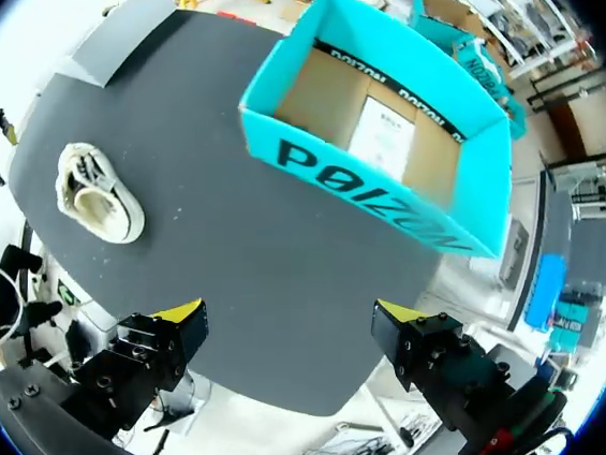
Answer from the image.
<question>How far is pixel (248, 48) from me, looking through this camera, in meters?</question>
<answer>0.337 m.</answer>
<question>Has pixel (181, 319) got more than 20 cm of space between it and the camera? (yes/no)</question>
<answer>No.</answer>
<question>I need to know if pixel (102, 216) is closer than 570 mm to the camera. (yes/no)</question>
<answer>Yes.</answer>
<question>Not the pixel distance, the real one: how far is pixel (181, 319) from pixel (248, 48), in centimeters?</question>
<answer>47.4 cm.</answer>
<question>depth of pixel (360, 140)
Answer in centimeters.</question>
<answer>37.1 cm.</answer>
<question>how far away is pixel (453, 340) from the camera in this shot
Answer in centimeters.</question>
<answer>6.3 cm.</answer>
